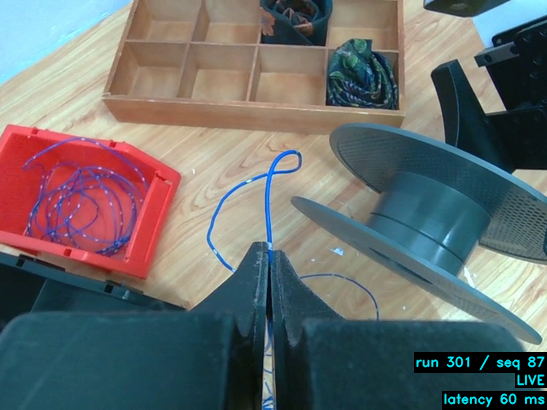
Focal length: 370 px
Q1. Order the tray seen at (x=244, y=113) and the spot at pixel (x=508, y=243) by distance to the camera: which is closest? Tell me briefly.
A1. The closer one is the spot at pixel (x=508, y=243).

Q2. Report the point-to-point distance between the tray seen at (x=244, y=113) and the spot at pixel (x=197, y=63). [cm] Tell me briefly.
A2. They're about 11.7 cm apart.

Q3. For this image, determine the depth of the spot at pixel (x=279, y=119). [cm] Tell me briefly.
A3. About 42.8 cm.

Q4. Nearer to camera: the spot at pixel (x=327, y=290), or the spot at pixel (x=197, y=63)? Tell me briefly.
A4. The spot at pixel (x=327, y=290) is closer to the camera.

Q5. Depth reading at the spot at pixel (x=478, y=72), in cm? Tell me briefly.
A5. The camera is 47.2 cm from the spot at pixel (x=478, y=72).

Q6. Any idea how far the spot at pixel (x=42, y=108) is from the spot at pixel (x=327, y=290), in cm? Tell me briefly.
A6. Around 43.7 cm.

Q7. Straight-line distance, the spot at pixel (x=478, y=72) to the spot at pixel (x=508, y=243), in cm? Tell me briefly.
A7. 30.6 cm

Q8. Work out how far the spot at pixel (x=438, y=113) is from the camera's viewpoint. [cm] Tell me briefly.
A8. Approximately 45.3 cm.

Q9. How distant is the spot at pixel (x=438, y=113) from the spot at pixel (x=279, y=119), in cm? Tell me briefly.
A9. approx 19.7 cm

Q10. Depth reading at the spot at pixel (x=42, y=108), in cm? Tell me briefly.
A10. Estimated at 48.7 cm.

